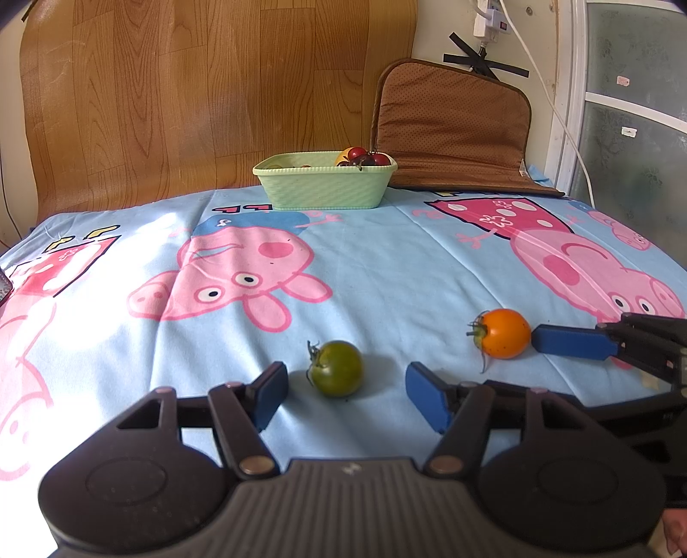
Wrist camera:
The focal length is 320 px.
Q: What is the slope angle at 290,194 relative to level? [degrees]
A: 75
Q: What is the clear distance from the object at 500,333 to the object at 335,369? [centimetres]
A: 6.6
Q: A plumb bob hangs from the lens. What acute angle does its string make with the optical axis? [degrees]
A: 57
